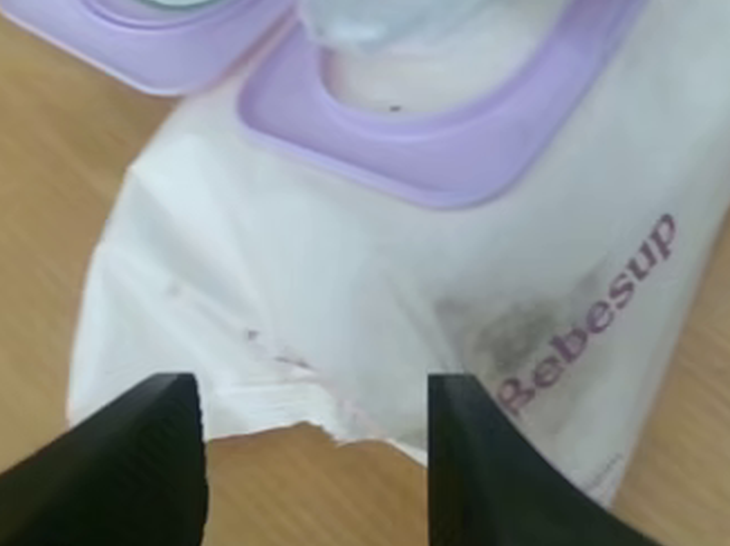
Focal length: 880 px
From where the picture was taken, the surface at (269, 327) is about 174 mm away.
From where the picture was taken, the surface at (234, 63) is about 187 mm away.
Comparing how far the surface at (256, 121) and the surface at (269, 484) are from the camera, the farther is the surface at (269, 484).
Between the surface at (256, 121) and the surface at (234, 63), the distance is 19 mm.
The surface at (572, 450) is at a depth of 173 mm.
The camera sees the surface at (663, 79) at a depth of 161 mm.
The distance between the lens and the surface at (677, 72) is 162 mm.
